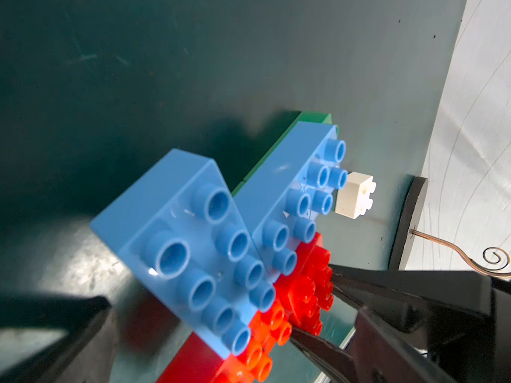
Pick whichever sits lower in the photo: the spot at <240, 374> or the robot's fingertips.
the spot at <240, 374>
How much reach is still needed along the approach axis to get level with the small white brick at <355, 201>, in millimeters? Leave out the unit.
129
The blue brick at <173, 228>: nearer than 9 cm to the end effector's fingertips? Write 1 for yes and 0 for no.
1
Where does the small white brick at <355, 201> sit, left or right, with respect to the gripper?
right
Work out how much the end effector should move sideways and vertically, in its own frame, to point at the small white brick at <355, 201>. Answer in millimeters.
105 right and 22 down
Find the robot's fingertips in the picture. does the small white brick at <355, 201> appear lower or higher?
higher
